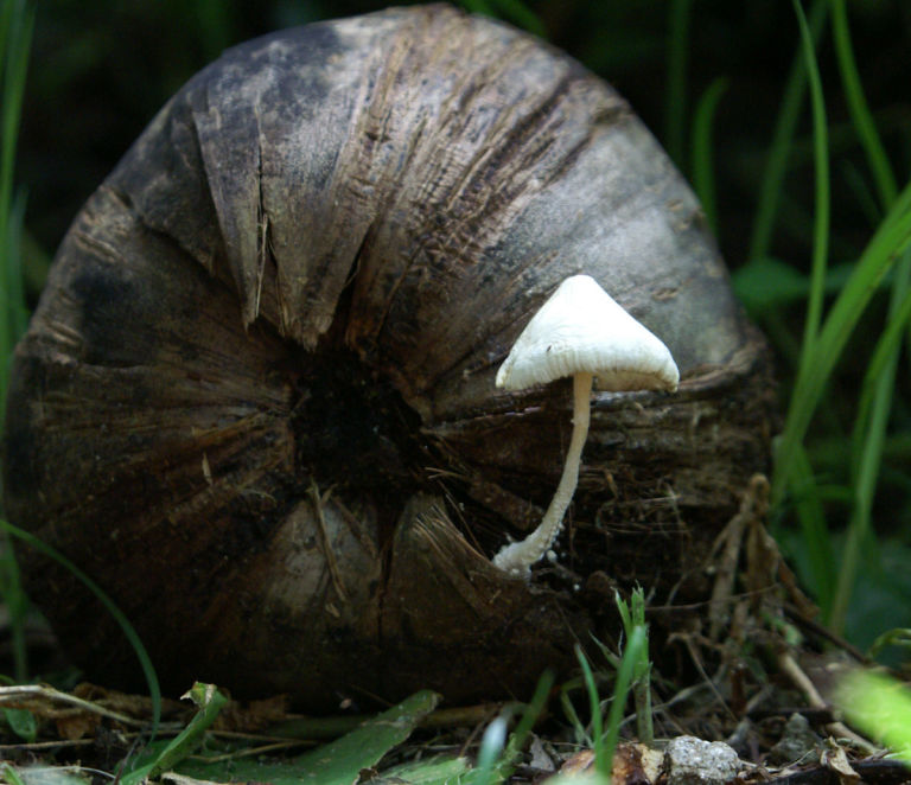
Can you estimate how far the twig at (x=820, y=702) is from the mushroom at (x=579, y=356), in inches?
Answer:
About 5.1 inches
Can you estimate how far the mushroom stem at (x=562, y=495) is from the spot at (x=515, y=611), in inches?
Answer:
About 1.4 inches
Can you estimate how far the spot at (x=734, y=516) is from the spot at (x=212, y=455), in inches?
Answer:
About 5.5 inches
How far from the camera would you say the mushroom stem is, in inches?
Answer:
About 13.6 inches
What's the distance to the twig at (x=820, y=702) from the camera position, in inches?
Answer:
About 15.0 inches
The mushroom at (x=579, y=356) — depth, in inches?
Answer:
About 12.6 inches
